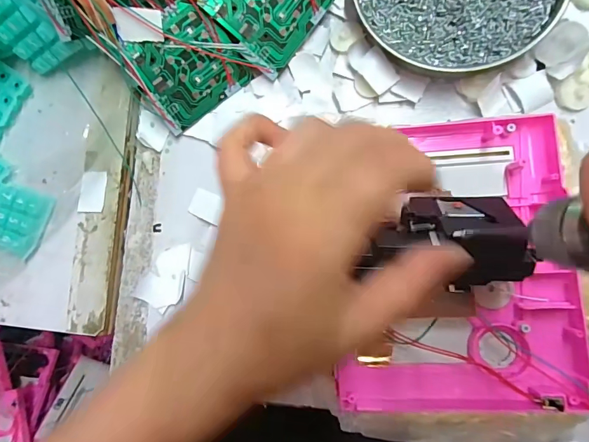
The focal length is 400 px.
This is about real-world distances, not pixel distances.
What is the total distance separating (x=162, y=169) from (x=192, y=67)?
0.258ft

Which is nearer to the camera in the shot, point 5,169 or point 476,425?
point 476,425

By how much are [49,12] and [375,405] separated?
1.033 feet

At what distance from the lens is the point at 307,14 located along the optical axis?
278mm

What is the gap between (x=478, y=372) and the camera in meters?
0.240

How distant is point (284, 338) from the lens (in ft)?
0.501

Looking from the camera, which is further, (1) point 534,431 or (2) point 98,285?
(2) point 98,285

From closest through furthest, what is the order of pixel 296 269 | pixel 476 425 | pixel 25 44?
1. pixel 296 269
2. pixel 476 425
3. pixel 25 44

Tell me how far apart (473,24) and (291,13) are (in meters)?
0.125

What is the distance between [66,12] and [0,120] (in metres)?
0.109

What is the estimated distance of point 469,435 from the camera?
23.9cm

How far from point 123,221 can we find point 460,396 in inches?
9.82

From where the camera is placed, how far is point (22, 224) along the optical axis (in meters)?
0.281

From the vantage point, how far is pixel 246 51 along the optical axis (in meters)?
0.279

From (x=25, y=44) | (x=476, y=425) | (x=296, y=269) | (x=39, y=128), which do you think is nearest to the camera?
(x=296, y=269)

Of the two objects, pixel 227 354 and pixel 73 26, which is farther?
pixel 73 26

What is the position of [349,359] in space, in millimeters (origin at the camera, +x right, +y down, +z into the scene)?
(32, 82, 244)

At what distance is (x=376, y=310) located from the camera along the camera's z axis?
0.545ft

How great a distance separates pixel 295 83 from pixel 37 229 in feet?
0.717

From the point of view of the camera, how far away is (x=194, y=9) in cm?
26.7

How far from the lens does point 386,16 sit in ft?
0.917

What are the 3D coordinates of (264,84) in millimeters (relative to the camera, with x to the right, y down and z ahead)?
(-23, -102, 293)

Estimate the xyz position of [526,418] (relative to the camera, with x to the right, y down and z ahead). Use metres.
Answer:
(0.128, 0.109, 0.236)
